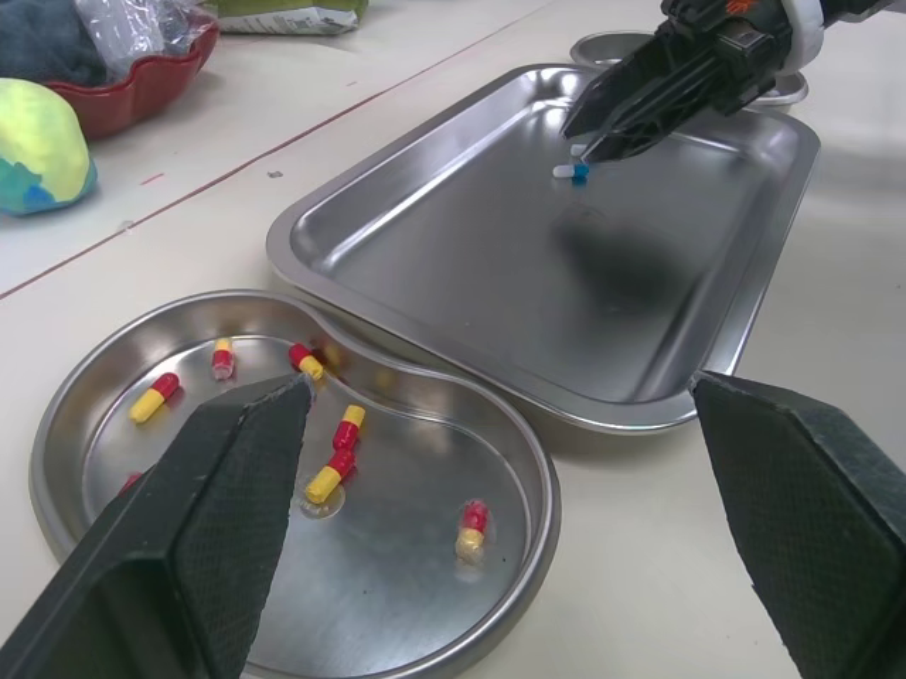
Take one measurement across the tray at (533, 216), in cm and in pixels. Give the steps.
True span ≈ 20.9 cm
Endpoints: (375, 155), (759, 303)
Span in the image = √((759 - 375)² + (303 - 155)²) = 412 px
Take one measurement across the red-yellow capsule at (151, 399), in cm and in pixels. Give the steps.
True span ≈ 2.2 cm
Endpoints: (132, 419), (176, 375)
Span in the image = √((176 - 132)² + (419 - 375)²) = 62 px
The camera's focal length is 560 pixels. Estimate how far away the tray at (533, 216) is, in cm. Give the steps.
Depth = focal length × true span / span in the image = 560 × 20.9 / 412 = 28.4 cm
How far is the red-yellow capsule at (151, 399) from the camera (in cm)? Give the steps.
Depth = focal length × true span / span in the image = 560 × 2.2 / 62 = 19.9 cm
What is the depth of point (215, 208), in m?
0.306
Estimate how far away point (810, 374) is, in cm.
22.4
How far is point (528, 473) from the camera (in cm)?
17.9
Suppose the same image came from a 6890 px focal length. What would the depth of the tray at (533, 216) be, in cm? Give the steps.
Depth = focal length × true span / span in the image = 6890 × 20.9 / 412 = 349.5 cm
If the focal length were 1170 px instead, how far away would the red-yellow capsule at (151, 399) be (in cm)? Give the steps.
Depth = focal length × true span / span in the image = 1170 × 2.2 / 62 = 41.5 cm
